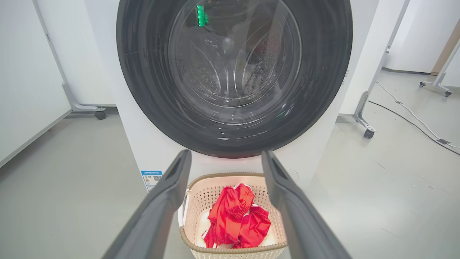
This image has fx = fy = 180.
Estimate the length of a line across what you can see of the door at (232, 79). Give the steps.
Real size ~ 45.4 cm
Edges: (125, 79), (342, 79)
Apparent size = 342 - 125 = 217 px
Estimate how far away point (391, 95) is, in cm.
167.1
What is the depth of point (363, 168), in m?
0.787
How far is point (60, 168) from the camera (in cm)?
69.1
